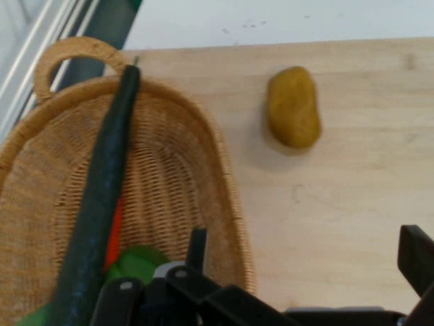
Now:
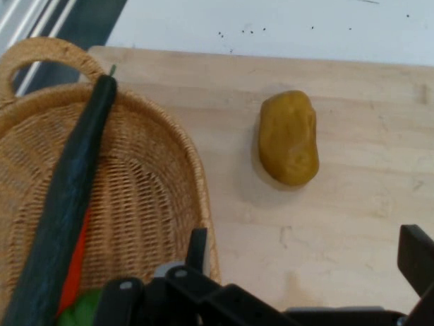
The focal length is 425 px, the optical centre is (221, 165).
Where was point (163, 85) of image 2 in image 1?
[177, 77]
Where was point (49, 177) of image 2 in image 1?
[83, 165]
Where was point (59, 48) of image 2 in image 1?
[89, 45]
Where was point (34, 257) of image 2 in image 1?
[82, 219]
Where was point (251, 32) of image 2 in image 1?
[252, 26]
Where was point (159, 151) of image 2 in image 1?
[180, 132]
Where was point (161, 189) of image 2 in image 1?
[184, 165]
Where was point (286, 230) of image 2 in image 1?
[298, 189]
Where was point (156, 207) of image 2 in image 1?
[180, 180]
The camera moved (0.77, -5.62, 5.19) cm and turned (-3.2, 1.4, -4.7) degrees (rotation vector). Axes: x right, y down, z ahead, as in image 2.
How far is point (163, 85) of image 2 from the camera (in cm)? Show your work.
In image 1: (177, 77)
Lens distortion: small
Corrected for the turn = (177, 77) rotated by (3.2, -1.4, 4.7) degrees = (174, 48)
Shift in y = 48 − 85 = -37 px
Pixels from centre = 48 − 165 = -117 px
Depth = (focal length × move down − pixels from centre × move ahead) ÷ shift = (425 × (-5.62) − (-117) × 5.19) ÷ (-37) = (-2388.5 − (-607.23)) ÷ (-37) = -1781.27 ÷ (-37) = 48.1 cm
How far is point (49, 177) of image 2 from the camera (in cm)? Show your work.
In image 1: (83, 165)
Lens distortion: small
Corrected for the turn = (83, 165) rotated by (3.2, -1.4, 4.7) degrees = (73, 129)
Shift in y = 129 − 177 = -48 px
Pixels from centre = 129 − 165 = -36 px
Depth = (focal length × move down − pixels from centre × move ahead) ÷ shift = (425 × (-5.62) − (-36) × 5.19) ÷ (-48) = (-2388.5 − (-186.84)) ÷ (-48) = -2201.66 ÷ (-48) = 45.9 cm
